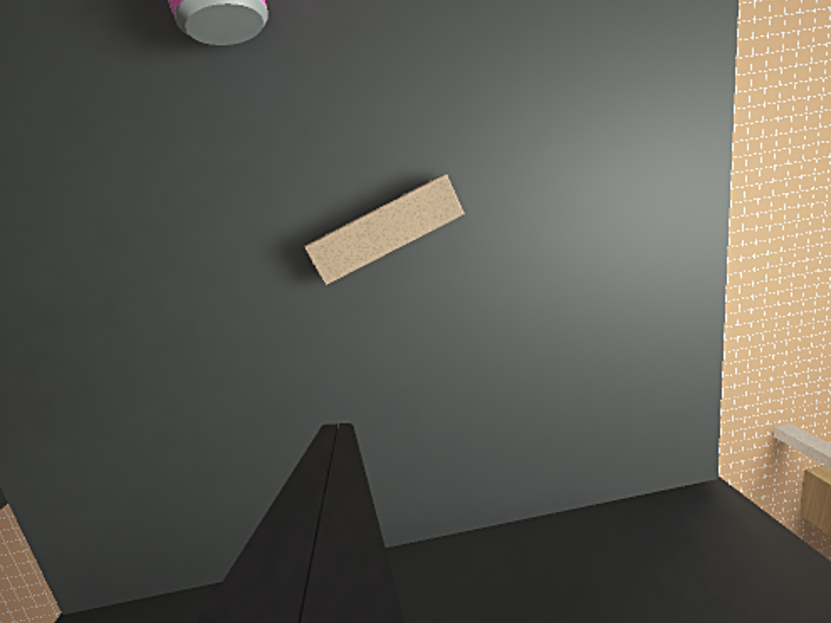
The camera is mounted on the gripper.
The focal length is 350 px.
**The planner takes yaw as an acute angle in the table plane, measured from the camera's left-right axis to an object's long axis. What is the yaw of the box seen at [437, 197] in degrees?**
26°.

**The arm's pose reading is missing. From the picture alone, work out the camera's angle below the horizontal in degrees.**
71°.

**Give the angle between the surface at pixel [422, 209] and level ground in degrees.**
0°.

